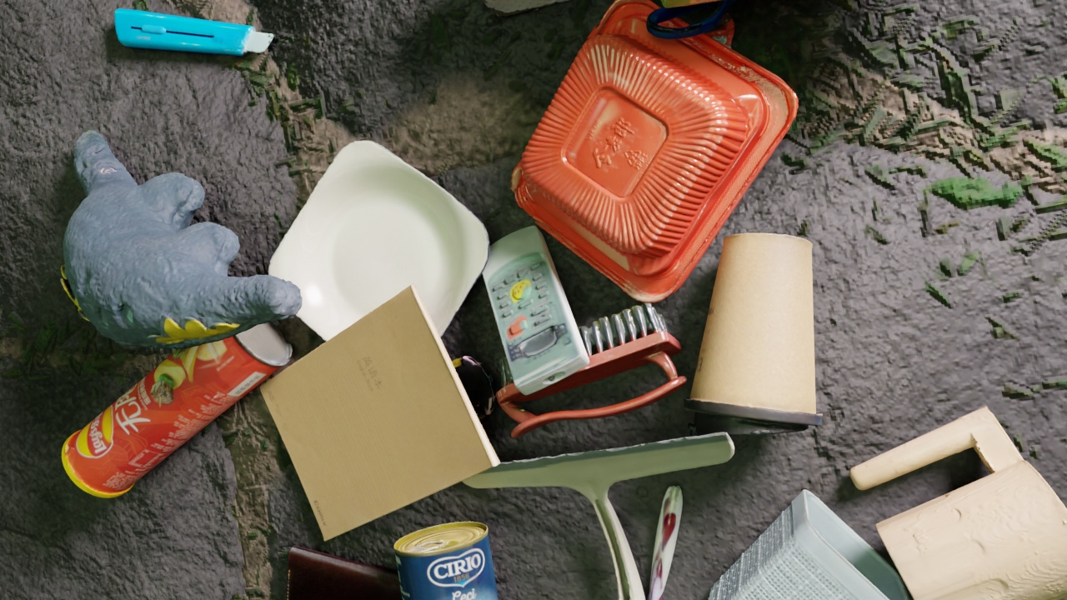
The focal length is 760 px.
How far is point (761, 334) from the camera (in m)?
0.49
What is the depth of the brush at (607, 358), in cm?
57.9
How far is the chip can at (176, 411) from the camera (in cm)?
67.4
